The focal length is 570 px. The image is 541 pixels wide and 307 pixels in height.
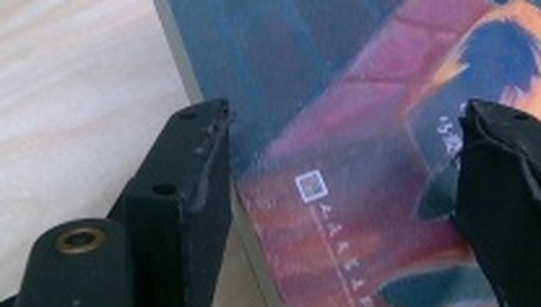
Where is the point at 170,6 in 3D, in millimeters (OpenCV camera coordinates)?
(-19, -29, 110)

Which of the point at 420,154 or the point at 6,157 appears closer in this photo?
the point at 420,154

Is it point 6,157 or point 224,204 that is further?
point 6,157

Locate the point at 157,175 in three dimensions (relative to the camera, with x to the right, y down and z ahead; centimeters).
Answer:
(-1.5, 0.3, 7.6)

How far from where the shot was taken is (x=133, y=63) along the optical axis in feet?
0.60

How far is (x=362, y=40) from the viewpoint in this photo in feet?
0.36

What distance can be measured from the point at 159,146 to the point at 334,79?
0.121 ft

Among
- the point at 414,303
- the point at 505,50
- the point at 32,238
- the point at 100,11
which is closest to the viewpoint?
the point at 414,303

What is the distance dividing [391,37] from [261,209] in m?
0.04

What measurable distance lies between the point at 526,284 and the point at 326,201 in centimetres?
3.4

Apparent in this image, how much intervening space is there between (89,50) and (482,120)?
0.14 m

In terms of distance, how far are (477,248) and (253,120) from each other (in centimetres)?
4.3

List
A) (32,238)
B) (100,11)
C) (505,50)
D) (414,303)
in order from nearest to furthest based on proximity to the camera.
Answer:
1. (414,303)
2. (505,50)
3. (32,238)
4. (100,11)

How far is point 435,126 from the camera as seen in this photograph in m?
0.10

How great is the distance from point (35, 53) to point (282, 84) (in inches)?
4.35

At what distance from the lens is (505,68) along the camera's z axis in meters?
0.11

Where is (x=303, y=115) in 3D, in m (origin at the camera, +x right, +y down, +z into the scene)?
(0.006, -0.007, 0.101)

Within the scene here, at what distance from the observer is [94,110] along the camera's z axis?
0.18 metres

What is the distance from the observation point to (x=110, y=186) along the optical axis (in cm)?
16.7

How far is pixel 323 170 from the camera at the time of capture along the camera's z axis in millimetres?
98

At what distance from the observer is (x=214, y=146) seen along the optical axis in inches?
3.32

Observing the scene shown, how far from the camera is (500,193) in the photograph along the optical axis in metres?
0.08

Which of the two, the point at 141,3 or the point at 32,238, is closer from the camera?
the point at 32,238
